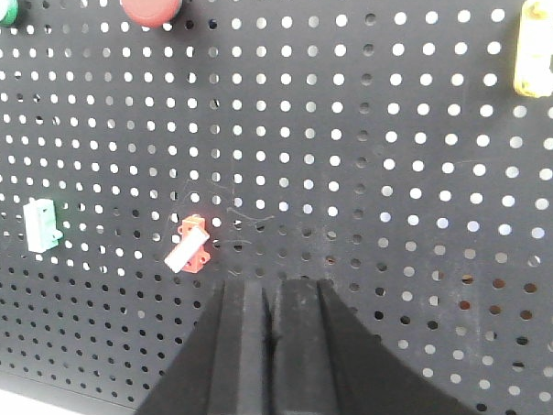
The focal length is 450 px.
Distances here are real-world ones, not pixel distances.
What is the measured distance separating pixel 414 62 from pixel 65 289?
0.316 meters

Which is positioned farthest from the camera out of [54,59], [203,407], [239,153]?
[54,59]

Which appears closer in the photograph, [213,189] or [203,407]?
[203,407]

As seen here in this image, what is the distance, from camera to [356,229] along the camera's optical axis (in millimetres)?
284

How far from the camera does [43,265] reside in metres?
0.377

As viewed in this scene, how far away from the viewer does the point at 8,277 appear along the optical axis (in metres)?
0.395

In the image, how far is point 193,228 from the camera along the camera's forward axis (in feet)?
1.015

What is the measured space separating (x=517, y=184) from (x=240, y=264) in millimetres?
178

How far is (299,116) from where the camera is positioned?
0.276 m

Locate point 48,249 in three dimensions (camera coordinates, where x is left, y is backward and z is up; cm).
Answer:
(18.6, -37.1, -3.4)

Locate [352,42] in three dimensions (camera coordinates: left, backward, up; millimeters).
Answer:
(-43, -256, 94)

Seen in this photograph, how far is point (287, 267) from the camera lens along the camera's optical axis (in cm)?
30.6

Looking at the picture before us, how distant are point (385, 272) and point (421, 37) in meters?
0.139

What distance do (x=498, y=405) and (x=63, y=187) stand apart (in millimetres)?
338

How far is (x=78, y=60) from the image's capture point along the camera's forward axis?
319mm

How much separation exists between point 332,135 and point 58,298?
0.271m

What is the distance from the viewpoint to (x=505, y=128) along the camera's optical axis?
0.240m

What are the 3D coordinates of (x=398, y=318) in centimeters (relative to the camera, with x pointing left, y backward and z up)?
(-7.6, -28.9, -6.9)

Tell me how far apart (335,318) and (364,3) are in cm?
20.9

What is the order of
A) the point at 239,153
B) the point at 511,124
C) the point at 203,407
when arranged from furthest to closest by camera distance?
the point at 239,153 > the point at 511,124 > the point at 203,407

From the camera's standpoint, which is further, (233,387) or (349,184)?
(349,184)

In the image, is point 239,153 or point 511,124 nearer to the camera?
point 511,124

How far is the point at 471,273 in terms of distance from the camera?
0.880 ft
